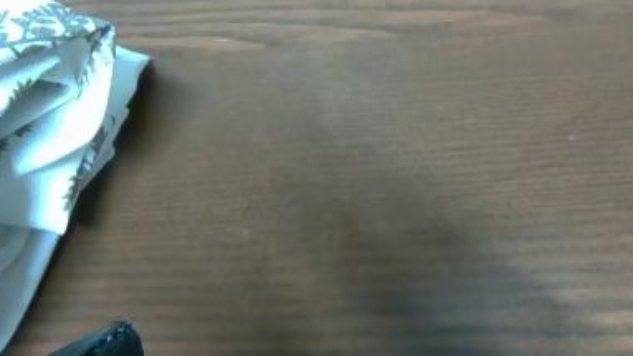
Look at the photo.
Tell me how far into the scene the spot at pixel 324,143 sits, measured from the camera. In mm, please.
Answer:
256 mm
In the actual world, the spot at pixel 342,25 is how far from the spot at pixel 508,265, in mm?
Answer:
164 mm
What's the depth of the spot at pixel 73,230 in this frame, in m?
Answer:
0.248 m
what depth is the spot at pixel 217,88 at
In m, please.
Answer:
0.286 m
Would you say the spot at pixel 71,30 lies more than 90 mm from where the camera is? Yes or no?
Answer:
Yes
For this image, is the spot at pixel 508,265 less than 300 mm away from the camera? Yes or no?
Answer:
Yes
